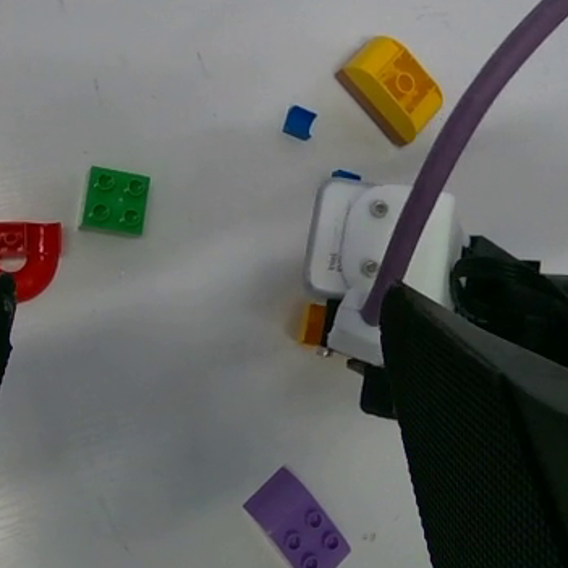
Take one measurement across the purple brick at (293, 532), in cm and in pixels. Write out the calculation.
Physical size ≈ 3.1 cm
Edges: (276, 546), (322, 510)
Apparent size = √((322 − 276)² + (546 − 510)²) = 58 px
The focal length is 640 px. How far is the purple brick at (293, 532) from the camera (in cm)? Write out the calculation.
Distance from the camera = focal length × physical size / apparent size = 640 × 3.1 / 58 = 34.2 cm
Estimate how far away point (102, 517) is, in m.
0.325
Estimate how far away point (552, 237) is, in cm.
44.2
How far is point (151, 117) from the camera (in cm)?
35.9
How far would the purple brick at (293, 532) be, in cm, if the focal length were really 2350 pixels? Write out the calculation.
Distance from the camera = focal length × physical size / apparent size = 2350 × 3.1 / 58 = 125.6 cm
